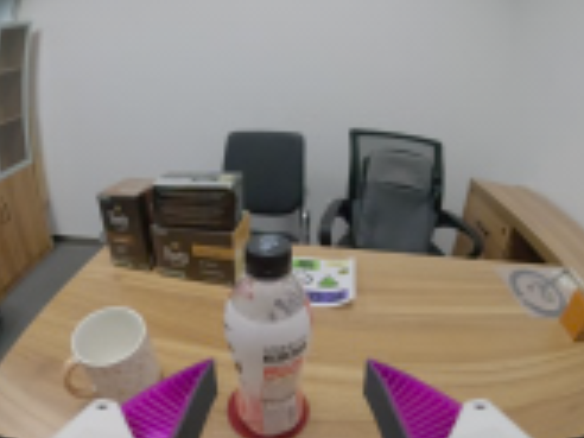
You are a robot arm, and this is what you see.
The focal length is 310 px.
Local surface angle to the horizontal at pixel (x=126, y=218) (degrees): 88
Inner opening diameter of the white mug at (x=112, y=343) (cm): 8.4
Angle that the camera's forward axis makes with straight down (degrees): 65
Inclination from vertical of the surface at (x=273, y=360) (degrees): 0
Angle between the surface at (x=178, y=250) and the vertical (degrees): 2
